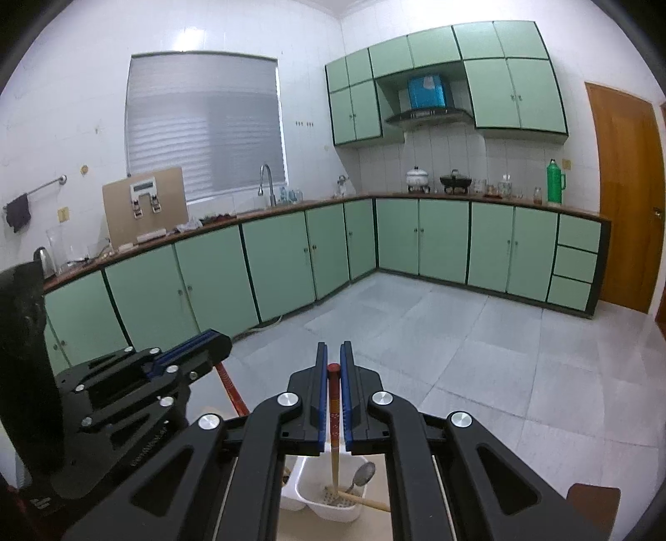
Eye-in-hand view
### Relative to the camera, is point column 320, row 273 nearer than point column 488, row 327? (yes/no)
no

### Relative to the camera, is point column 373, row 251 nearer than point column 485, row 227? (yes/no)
no

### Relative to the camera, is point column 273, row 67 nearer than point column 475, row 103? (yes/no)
no

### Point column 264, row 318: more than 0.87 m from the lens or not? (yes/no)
yes

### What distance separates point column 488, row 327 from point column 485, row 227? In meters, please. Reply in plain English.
Point column 485, row 227 lies at a distance from point column 488, row 327 of about 0.77 m.

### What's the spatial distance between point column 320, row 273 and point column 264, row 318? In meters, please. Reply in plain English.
The distance from point column 320, row 273 to point column 264, row 318 is 0.56 m.

